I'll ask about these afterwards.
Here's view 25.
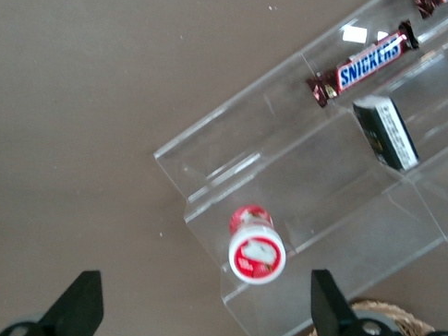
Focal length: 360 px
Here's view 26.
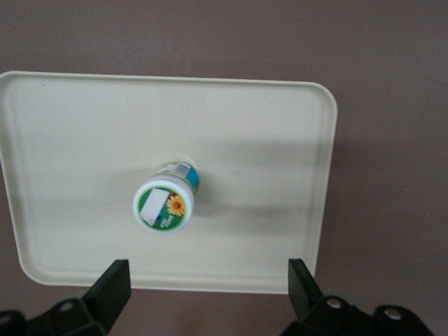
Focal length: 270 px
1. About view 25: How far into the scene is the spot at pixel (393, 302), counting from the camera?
The camera is 54 centimetres from the spot at pixel (393, 302).
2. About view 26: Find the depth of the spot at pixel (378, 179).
Close to 33 centimetres.
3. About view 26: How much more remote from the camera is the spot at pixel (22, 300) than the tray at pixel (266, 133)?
Estimated 6 centimetres.
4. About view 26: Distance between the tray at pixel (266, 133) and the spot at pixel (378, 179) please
Somewhere around 15 centimetres.
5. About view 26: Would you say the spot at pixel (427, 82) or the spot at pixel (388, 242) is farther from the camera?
The more distant is the spot at pixel (388, 242).
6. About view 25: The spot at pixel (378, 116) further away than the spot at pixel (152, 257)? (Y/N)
N
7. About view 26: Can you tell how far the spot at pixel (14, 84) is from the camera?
That's 30 centimetres.
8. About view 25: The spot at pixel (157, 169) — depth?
I'd say 50 centimetres.
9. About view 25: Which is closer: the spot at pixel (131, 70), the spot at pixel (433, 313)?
The spot at pixel (131, 70) is nearer.
